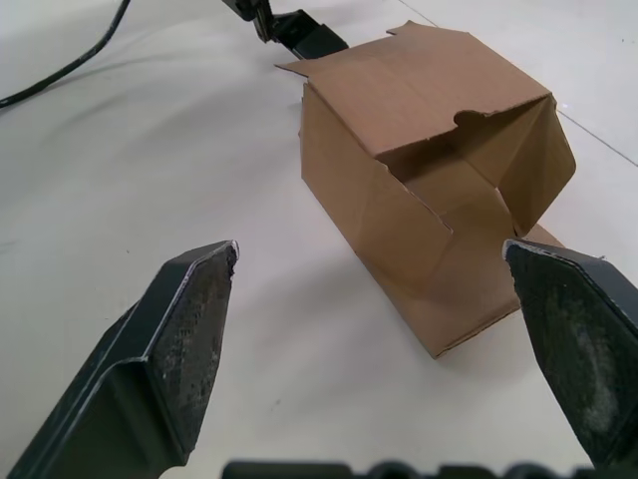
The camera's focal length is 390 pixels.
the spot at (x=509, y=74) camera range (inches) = 8.1
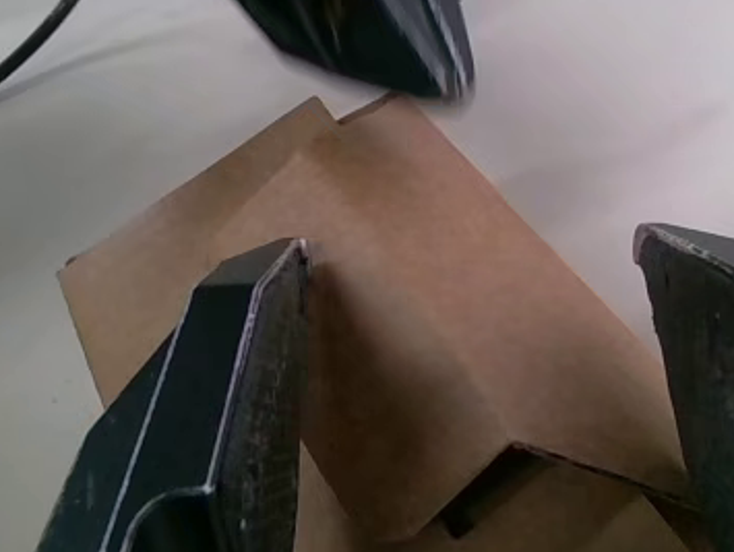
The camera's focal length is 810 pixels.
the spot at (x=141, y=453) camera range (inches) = 2.5
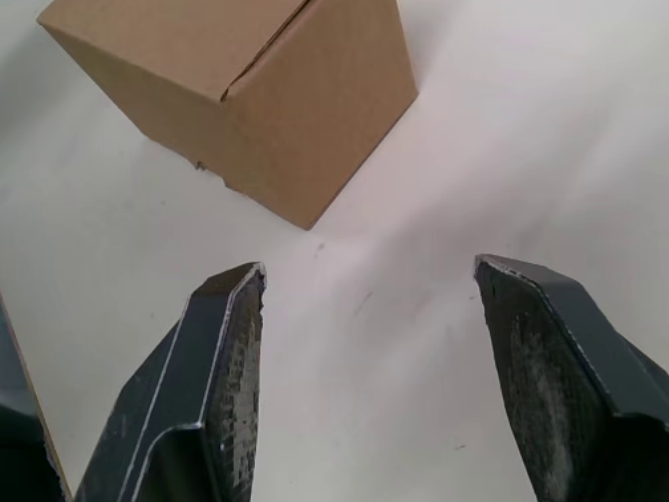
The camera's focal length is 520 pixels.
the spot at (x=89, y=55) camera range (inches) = 6.8
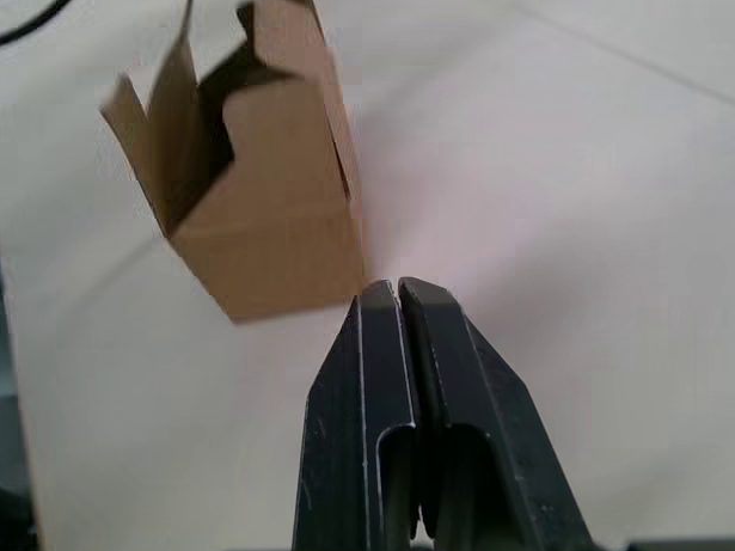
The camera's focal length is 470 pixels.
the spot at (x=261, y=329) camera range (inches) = 8.4
